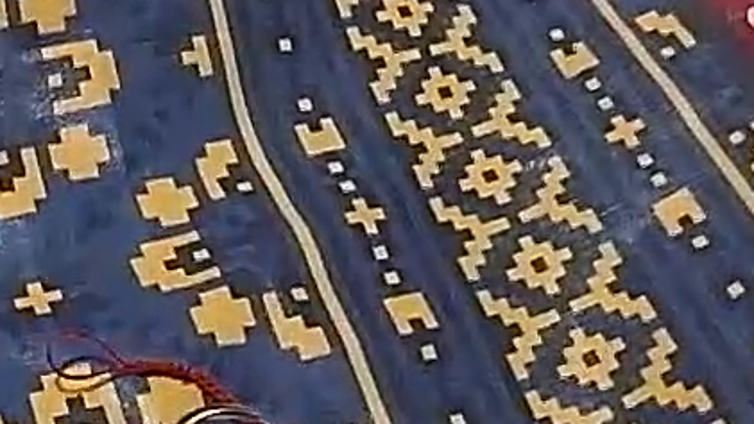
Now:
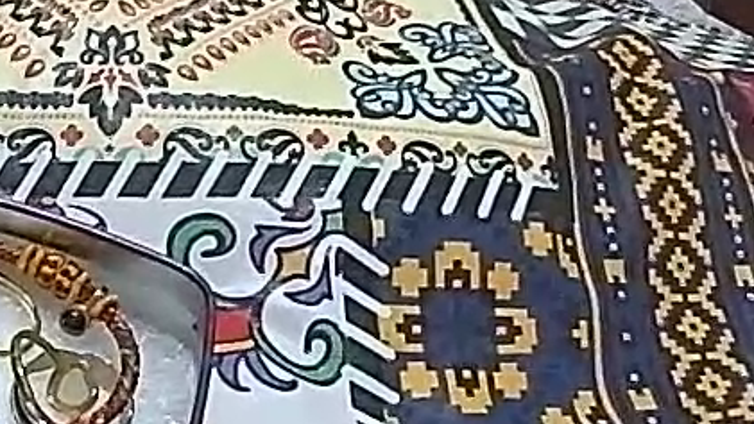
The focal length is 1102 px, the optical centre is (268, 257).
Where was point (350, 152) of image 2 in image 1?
out of view
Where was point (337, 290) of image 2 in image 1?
out of view
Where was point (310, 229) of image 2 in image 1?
out of view
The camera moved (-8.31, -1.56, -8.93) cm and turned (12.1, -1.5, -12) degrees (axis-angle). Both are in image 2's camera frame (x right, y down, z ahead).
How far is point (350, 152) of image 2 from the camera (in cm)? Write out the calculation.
In image 1: out of view, so can't triangulate
Depth ≈ 26.2 cm
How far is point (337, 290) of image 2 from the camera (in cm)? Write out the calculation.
In image 1: out of view, so can't triangulate
Depth ≈ 25.3 cm
